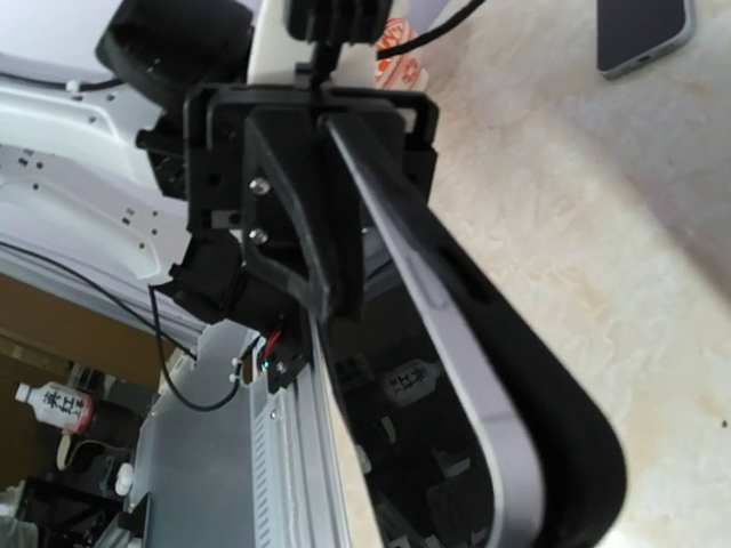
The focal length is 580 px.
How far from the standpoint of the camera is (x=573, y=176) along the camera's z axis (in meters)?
0.352

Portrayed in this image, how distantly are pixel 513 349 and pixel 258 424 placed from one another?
20.75 inches

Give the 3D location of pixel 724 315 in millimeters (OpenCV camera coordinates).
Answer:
(162, 18, 233)

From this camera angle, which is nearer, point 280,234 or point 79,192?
point 280,234

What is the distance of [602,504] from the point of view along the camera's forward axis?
7.8 centimetres

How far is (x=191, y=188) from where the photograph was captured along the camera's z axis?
8.60 inches

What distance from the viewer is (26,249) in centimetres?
77.4

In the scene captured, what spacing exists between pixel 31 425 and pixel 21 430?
4.78 inches

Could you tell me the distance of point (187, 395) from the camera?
82.7 centimetres

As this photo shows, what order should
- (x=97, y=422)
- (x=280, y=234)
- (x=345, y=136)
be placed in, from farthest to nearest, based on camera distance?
(x=97, y=422) → (x=280, y=234) → (x=345, y=136)

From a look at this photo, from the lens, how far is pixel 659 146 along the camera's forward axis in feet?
0.988

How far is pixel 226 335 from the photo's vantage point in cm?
78.8

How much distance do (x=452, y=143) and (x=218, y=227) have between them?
1.012ft

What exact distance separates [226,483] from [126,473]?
432mm

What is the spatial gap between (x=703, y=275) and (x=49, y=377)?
6.522 m

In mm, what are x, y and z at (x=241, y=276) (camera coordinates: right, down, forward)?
(-121, 2, 589)

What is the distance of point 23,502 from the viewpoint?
2.646 m

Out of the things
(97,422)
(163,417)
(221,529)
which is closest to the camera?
(221,529)

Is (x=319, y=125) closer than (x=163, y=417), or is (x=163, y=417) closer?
(x=319, y=125)

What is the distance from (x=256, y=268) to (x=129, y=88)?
0.200 m

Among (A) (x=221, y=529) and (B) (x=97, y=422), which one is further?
(B) (x=97, y=422)

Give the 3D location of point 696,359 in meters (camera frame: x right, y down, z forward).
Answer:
(0.150, 0.038, 0.237)

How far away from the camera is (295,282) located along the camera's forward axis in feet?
0.620
